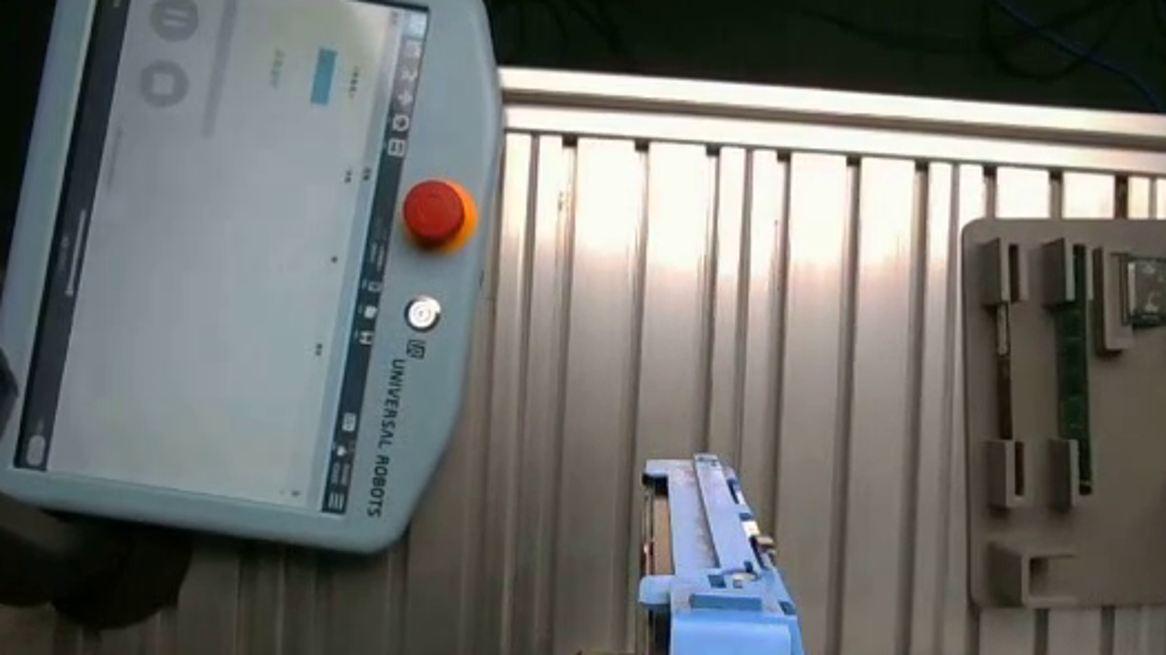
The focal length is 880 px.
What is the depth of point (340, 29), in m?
0.446
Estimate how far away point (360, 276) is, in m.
0.442
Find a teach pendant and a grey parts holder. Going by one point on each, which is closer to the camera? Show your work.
Teach pendant: at (240, 229), depth ≈ 44.0 cm
Grey parts holder: at (1149, 407), depth ≈ 49.1 cm
Compare the depths: 44.0 < 49.1
Answer: teach pendant
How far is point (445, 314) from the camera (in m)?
0.442
